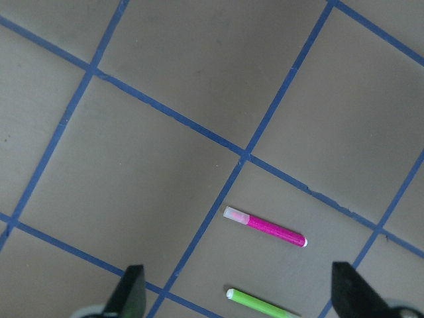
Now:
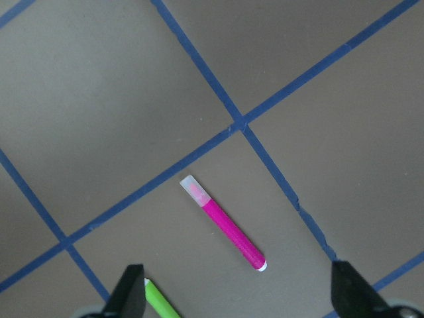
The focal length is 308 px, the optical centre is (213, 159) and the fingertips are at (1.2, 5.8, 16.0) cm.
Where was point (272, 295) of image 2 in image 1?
[319, 257]
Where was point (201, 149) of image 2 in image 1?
[226, 185]
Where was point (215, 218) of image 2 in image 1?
[259, 227]
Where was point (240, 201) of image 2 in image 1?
[270, 207]
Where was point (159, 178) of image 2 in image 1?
[207, 218]
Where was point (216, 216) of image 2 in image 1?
[259, 226]
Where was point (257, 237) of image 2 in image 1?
[292, 225]
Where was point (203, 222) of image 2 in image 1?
[251, 233]
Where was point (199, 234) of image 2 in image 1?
[252, 242]
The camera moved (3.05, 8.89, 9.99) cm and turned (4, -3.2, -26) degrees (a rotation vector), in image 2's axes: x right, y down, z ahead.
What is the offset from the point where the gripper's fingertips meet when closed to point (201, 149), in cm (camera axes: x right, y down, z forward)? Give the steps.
Same point in image 1: (226, 185)
Lens distortion: small
Without the rotation = (226, 185) rotated by (-4, 3.2, 26) degrees = (225, 213)
Disparity in y = 213 − 149 = 64 px
Pixels from centre = 213 − 159 = 54 px
Depth = (focal length × move down − pixels from centre × move ahead) ÷ disparity = (308 × 8.89 − 54 × 9.99) ÷ 64 = (2738.12 − 539.46) ÷ 64 = 2198.66 ÷ 64 = 34.4 cm
Right of the camera = (x − centre x) × depth ÷ focal length = (201 − 213) × 34.4 ÷ 308 = -1.3 cm
Down from the camera = (y − centre y) × depth ÷ focal length = (149 − 159) × 34.4 ÷ 308 = -1.1 cm
From the fingertips = (right, down, depth) − fingertips = (-1.3, -1.1, 34.4) − (1.2, 5.8, 16.0) = (-2.5, -6.9, 18.4) cm
Between the fingers? no
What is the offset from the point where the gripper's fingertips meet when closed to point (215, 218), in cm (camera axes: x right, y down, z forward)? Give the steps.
Same point in image 1: (259, 227)
Lens distortion: small
Without the rotation = (259, 227) rotated by (-4, 3.2, 26) degrees = (237, 267)
Disparity in y = 267 − 218 = 49 px
Pixels from centre = 267 − 159 = 108 px
Depth = (focal length × move down − pixels from centre × move ahead) ÷ disparity = (308 × 8.89 − 108 × 9.99) ÷ 49 = (2738.12 − 1078.92) ÷ 49 = 1659.2 ÷ 49 = 33.9 cm
Right of the camera = (x − centre x) × depth ÷ focal length = (215 − 213) × 33.9 ÷ 308 = 0.2 cm
Down from the camera = (y − centre y) × depth ÷ focal length = (218 − 159) × 33.9 ÷ 308 = 6.5 cm
From the fingertips = (right, down, depth) − fingertips = (0.2, 6.5, 33.9) − (1.2, 5.8, 16.0) = (-1.0, 0.7, 17.9) cm
Between the fingers? no
